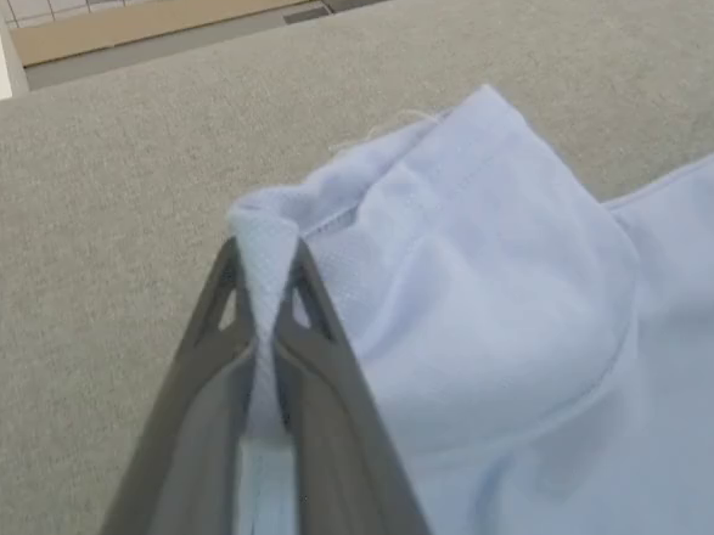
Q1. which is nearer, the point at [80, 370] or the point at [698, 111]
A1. The point at [80, 370]

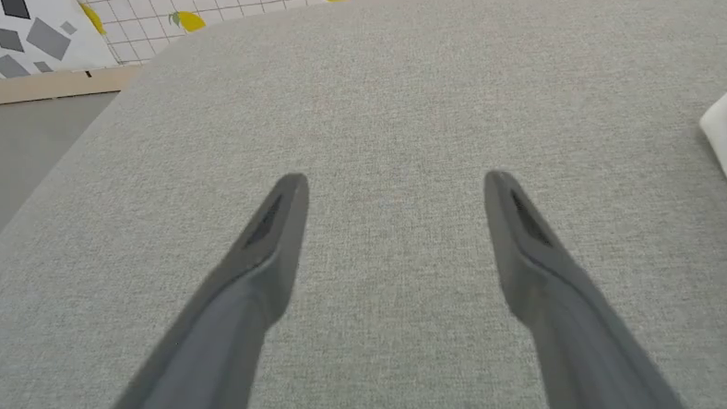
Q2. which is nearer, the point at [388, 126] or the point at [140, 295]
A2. The point at [140, 295]

